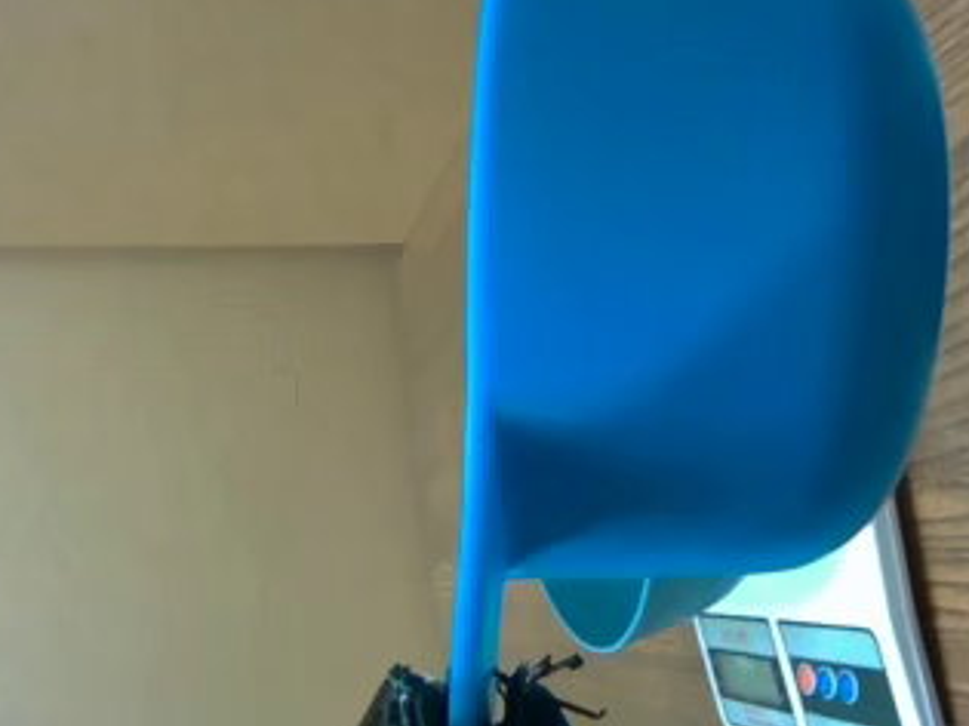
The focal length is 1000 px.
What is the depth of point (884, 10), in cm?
9.4
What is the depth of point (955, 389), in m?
0.340
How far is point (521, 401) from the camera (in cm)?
8.7
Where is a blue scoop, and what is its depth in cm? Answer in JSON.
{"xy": [709, 189], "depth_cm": 8.9}
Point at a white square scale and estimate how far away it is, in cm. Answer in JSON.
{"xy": [813, 647], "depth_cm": 39.8}
